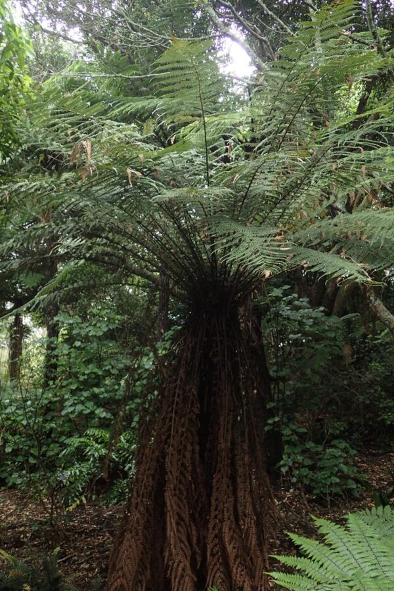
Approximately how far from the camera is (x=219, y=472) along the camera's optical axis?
1.66 m

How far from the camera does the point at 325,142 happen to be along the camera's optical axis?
1688 mm

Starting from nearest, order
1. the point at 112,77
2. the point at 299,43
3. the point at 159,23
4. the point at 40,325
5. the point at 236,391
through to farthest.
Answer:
the point at 299,43 < the point at 236,391 < the point at 112,77 < the point at 159,23 < the point at 40,325

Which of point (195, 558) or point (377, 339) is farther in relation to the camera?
point (377, 339)

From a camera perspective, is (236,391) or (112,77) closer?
(236,391)

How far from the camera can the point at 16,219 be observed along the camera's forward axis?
131 inches

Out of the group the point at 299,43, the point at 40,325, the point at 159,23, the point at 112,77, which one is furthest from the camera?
the point at 40,325

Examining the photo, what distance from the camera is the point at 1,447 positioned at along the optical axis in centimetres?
377

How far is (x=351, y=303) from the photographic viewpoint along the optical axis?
15.9 feet

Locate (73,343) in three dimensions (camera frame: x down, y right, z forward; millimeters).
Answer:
(484, -1241, 4586)

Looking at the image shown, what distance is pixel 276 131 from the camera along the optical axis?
5.52 ft

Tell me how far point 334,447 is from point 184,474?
1985mm

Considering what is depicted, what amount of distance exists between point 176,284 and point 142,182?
577mm

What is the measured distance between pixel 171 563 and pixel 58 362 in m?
2.70

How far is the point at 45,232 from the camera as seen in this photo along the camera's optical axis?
205 cm

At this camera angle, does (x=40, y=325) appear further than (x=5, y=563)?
Yes

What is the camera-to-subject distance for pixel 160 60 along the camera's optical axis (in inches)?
58.3

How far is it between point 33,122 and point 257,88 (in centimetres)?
82

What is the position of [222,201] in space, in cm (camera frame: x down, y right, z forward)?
(-34, 9, 167)

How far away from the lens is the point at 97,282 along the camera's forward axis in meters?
4.51

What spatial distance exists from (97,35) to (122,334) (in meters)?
3.11

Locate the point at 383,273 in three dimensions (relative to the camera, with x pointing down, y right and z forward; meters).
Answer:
(-0.14, 1.20, 2.95)

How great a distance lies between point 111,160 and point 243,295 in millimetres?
745
